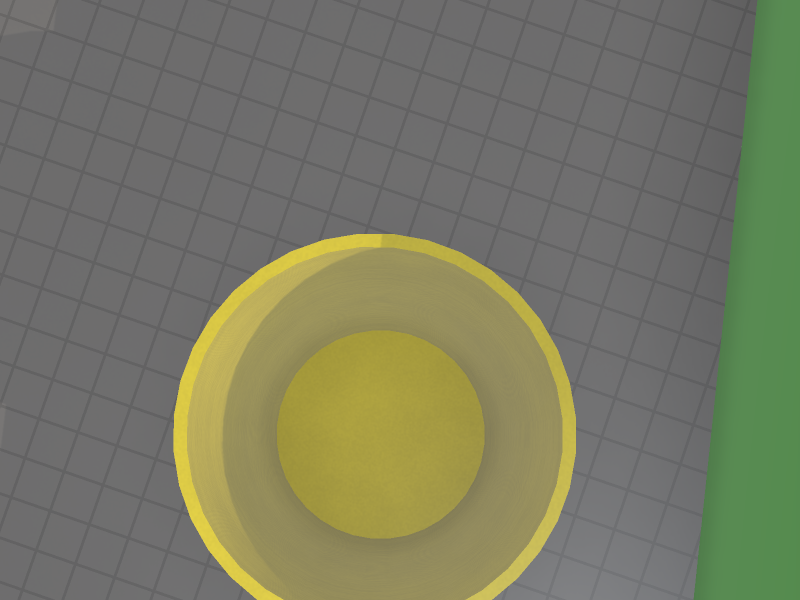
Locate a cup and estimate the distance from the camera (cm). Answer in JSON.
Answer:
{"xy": [374, 426], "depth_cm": 59.0}

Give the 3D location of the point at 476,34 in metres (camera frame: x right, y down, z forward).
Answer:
(0.021, -0.074, 0.601)

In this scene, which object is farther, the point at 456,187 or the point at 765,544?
the point at 456,187

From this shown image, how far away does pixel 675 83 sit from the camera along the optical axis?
1.968 feet

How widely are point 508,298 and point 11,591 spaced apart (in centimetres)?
18.8

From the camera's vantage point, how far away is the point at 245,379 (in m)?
0.534

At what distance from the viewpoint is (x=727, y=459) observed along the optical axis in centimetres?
55.8

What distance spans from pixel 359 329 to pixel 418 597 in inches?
4.17

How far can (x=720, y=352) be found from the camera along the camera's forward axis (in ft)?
1.948

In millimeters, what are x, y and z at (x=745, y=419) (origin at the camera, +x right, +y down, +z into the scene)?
(85, 30, 536)

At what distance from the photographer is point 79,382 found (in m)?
0.595

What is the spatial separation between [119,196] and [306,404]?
7.7 cm

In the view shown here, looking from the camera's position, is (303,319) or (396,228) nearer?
(303,319)

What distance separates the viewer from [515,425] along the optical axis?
1.775 feet

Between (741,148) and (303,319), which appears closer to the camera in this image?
(303,319)

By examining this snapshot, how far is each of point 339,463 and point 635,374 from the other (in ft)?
0.278

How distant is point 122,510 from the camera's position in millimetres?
593

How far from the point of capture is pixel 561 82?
0.600 metres
